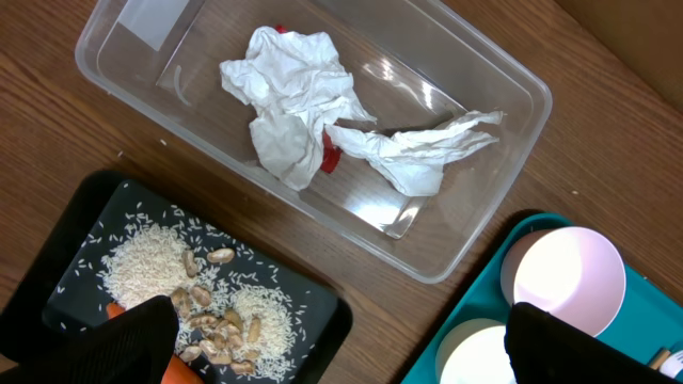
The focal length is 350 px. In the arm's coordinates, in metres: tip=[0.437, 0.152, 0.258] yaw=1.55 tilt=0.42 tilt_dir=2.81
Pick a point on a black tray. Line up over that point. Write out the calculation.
Black tray: at (58, 303)
Spot straight below the gripper: (306, 211)
Error right in the picture ≈ -0.238 m
Error up in the picture ≈ -0.089 m
Picture right, in the arm's axes = (cos(yaw), sin(yaw)) = (cos(1.55), sin(1.55)) = (0.021, 1.000)
Picture up, in the arm's axes = (-sin(yaw), cos(yaw)) = (-1.000, 0.021)
Move = error right × picture right + error up × picture up = -0.238 × (0.021, 1.000) + (-0.089) × (-1.000, 0.021) = (0.084, -0.240) m
Target = tip + move = (0.437, 0.152) + (0.084, -0.240) = (0.521, -0.088) m
Distance to move = √(0.084² + (-0.240)²) = 0.254 m
Lined up to begin with (within 0.02 m)? 0.254 ≥ 0.02, so no
